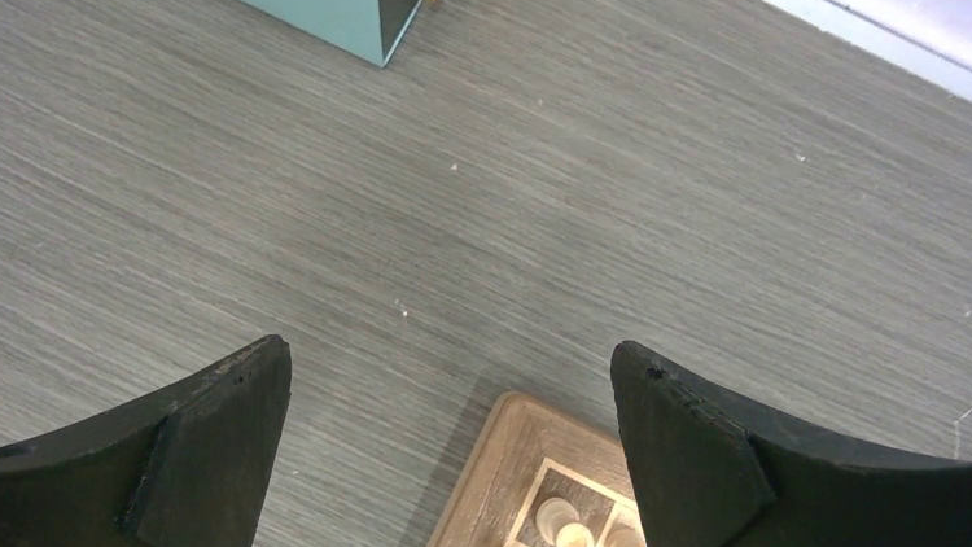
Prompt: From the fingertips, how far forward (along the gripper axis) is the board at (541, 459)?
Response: Still 0.3in.

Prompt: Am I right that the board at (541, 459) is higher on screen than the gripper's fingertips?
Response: No.

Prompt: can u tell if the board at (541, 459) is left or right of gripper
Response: It's right for the board at (541, 459).

